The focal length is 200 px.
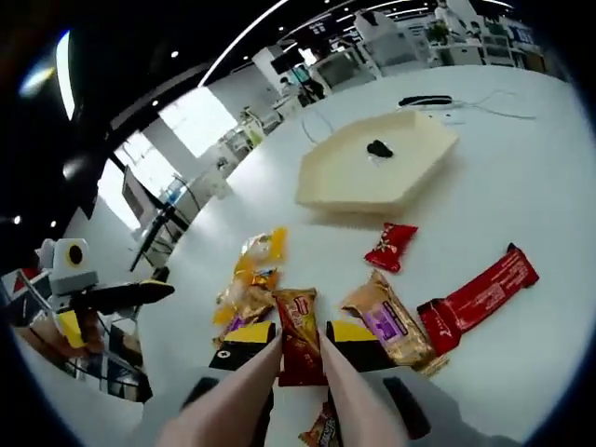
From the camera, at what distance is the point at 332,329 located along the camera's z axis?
0.094 meters

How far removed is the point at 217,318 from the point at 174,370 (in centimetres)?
13.8

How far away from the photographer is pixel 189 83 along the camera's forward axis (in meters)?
3.390

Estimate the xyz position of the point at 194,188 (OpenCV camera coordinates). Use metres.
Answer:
(-1.168, -0.463, 1.895)

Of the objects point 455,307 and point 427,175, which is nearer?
point 455,307

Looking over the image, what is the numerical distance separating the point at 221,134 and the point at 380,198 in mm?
5349

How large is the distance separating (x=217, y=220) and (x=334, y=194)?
0.316 m

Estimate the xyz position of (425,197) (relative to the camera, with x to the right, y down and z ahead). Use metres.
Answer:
(0.116, -0.031, 0.157)

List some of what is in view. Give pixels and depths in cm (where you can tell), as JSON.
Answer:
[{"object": "long red bar", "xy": [480, 298]}, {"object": "red-and-orange snack packet", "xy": [298, 335], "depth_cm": 11.8}, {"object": "cream hexagonal tray", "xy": [377, 163], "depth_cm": 22.1}, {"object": "white table", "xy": [521, 186]}, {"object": "brown-and-purple packet", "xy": [391, 322], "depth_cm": 9.8}, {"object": "small red candy", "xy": [391, 247], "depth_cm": 13.8}]

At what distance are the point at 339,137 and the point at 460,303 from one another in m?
0.284

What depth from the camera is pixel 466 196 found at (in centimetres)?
12.9

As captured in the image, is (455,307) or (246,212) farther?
(246,212)

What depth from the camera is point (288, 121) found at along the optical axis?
0.830 meters

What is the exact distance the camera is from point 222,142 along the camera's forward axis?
4.004m

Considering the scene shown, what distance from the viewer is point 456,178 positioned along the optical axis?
14.5cm

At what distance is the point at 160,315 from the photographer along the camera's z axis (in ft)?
1.036

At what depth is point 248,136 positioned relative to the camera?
3575mm

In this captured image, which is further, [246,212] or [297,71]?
[297,71]
